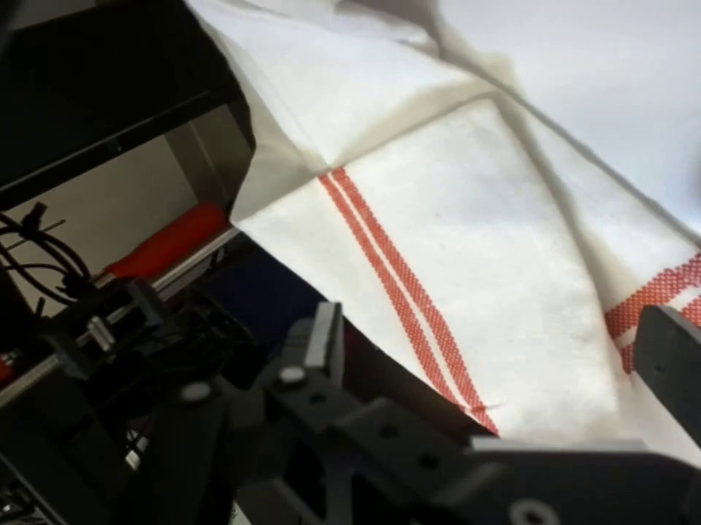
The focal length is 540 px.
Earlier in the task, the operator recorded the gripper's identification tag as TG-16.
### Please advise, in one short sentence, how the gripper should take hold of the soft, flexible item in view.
Pinch a free edge or corner of the fabric gently and lift it slowly so that it does not bunch up or snag.

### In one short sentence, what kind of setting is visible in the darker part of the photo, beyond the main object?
It appears to be a cluttered equipment area with black cables and metal parts.

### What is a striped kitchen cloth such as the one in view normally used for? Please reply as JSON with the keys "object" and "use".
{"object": "striped kitchen cloth", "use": "drying dishes and wiping surfaces"}

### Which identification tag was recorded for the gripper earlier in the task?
The tag was TG-16.

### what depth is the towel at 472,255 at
roughly 8.7 in

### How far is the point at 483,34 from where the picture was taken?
roughly 6.7 in

